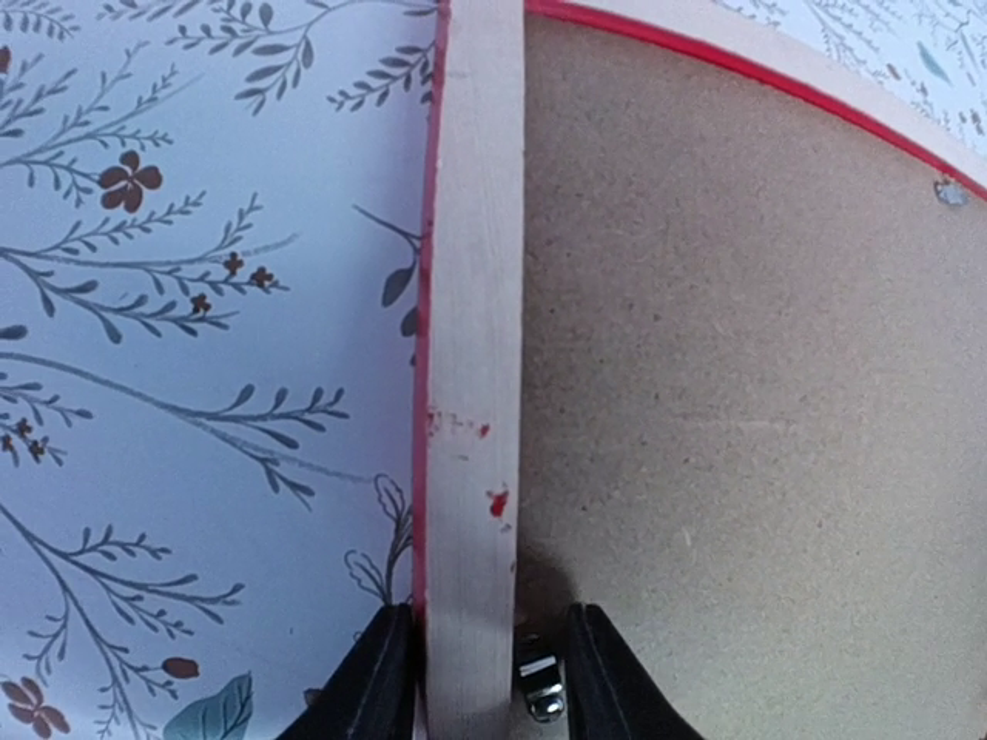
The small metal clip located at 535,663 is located 1.3 centimeters from the end effector's fingertips.
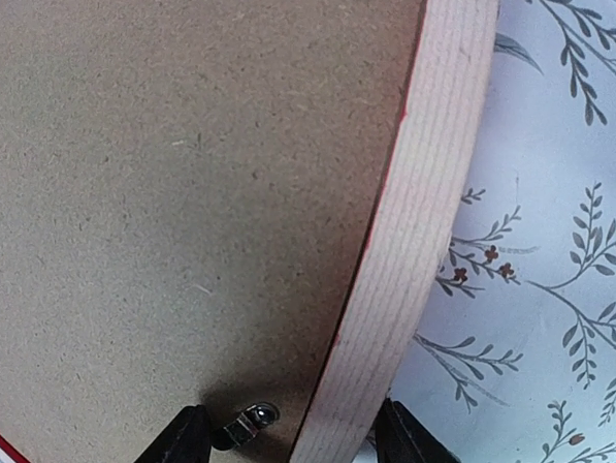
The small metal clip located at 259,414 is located 1.0 centimeters from the end effector's fingertips.
